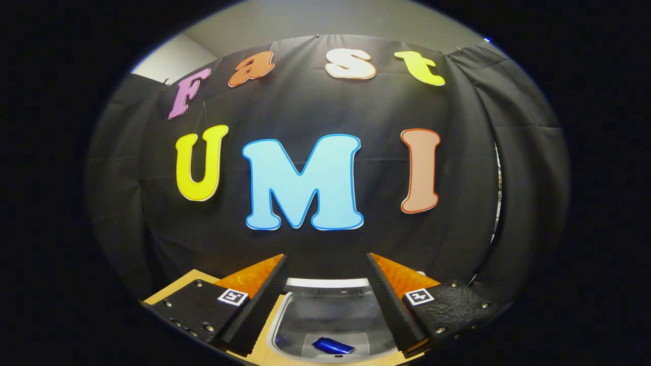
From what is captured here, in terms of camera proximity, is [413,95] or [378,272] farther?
[413,95]

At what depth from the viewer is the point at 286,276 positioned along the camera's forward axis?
0.131 metres

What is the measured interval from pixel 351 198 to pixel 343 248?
18.2 centimetres

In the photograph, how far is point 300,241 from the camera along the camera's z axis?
18.16 inches

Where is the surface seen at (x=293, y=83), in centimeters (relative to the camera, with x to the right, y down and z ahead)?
(-11.1, -39.2, 43.0)

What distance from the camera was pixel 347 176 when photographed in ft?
1.406

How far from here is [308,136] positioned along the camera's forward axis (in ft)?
1.422

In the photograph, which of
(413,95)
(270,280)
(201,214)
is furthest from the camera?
(201,214)

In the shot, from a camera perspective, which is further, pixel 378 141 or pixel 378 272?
pixel 378 141

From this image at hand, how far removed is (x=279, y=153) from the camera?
0.434 m

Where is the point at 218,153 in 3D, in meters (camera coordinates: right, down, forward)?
(-0.362, -0.130, 0.447)

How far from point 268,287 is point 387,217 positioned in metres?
0.431

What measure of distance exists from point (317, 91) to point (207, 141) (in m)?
0.425

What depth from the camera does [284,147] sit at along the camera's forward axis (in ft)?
1.434

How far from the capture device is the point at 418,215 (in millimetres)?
457

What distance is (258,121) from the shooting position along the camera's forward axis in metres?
0.440

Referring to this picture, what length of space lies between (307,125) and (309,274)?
53.7 centimetres

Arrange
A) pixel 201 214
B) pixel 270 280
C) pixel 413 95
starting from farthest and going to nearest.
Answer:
pixel 201 214, pixel 413 95, pixel 270 280

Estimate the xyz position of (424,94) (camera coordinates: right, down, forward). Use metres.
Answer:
(0.348, -0.377, 0.411)

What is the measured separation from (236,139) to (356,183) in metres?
0.406

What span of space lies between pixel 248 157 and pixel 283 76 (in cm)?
35.1

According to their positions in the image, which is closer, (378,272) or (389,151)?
(378,272)

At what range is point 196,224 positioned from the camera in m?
0.478
